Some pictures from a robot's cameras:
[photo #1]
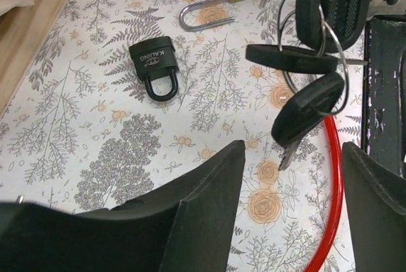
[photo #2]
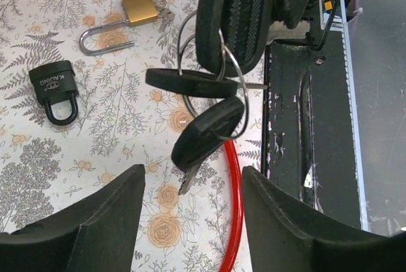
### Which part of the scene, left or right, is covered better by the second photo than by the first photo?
Right.

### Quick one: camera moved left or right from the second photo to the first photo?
Left.

